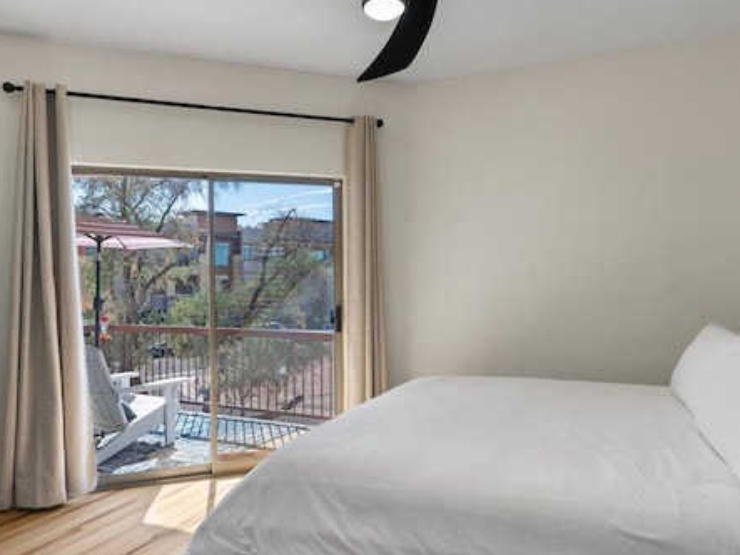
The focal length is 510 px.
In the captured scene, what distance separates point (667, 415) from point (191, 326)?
9.25 feet

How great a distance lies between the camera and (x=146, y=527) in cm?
253

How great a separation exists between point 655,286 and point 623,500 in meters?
2.14

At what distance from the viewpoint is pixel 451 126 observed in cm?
348

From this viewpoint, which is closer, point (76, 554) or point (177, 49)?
point (76, 554)

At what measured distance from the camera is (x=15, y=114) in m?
2.87

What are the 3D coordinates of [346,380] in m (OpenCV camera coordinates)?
(-0.16, 0.69, 3.41)

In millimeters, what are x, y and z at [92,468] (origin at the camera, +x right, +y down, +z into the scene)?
(-1621, 1120, 2931)

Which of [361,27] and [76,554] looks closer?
[76,554]

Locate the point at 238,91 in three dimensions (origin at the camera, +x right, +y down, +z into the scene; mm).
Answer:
(-849, -1196, 3273)

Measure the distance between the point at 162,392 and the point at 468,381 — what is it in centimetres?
224

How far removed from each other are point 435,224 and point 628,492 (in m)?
2.42

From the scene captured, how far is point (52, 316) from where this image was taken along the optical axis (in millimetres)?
2778

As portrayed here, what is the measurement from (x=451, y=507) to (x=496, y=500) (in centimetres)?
12

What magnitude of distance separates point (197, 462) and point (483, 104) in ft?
10.1

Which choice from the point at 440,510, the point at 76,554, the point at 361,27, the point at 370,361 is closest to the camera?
the point at 440,510

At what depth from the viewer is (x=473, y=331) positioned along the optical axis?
3.42 m

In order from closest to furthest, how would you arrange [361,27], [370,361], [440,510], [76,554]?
[440,510] → [76,554] → [361,27] → [370,361]

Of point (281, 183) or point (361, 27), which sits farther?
point (281, 183)

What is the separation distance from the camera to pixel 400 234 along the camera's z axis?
3566 millimetres

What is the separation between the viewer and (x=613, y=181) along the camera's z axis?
10.2ft

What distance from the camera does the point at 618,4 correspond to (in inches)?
102

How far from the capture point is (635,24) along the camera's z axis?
2.79m
